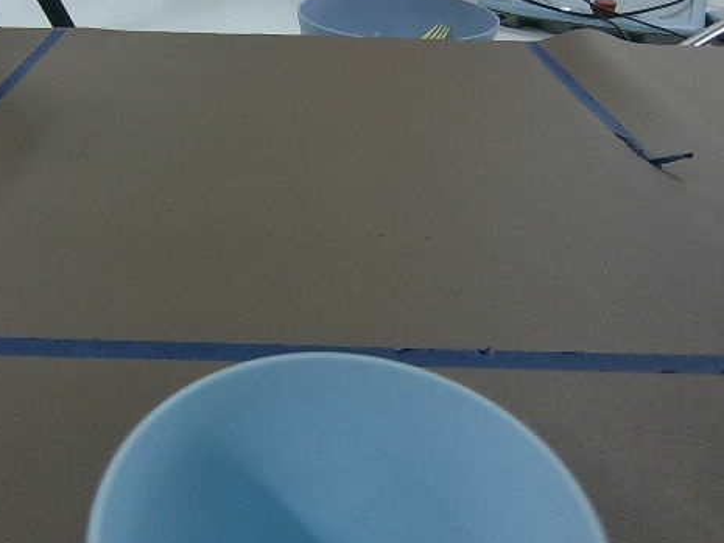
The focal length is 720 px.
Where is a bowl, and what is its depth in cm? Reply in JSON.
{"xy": [349, 11], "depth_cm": 77.9}
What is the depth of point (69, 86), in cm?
49.8
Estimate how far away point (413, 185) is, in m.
0.383
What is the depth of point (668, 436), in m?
0.237
